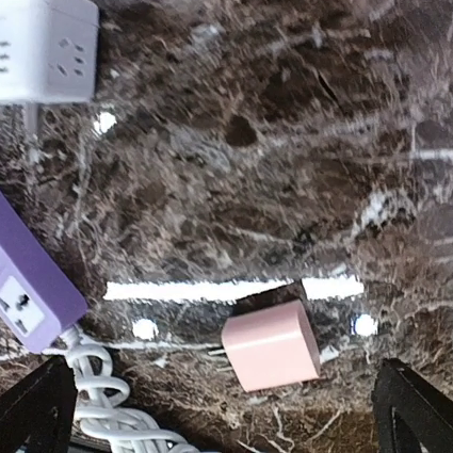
Q1. From the camera's view, is it untrue that the pale adapter block at (269,343) is not to the right of the purple power strip?
A1. yes

Q2. Printing this photo line by line beginning at the top, would the purple power strip start printing later than the pale adapter block at (269,343)?
A2. no

Q3. If a perception system reported the white cube socket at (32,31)'s side relative to the gripper in the camera view with left and right swapped by a bug, which side would it report, left or right?
A3. right

Q4. If objects were handed over in order from the top of the image to the bottom, which of the purple power strip or the pale adapter block at (269,343) would be handed over last?
A4. the pale adapter block

Q5. Does the right side of the frame lie nearer to the purple power strip than the left side does?
A5. no

Q6. To wedge a folded napkin into the gap between the white cube socket and the pale adapter block at (269,343), which side of the white cube socket should it go against, from the camera's view: left or right?
A6. right

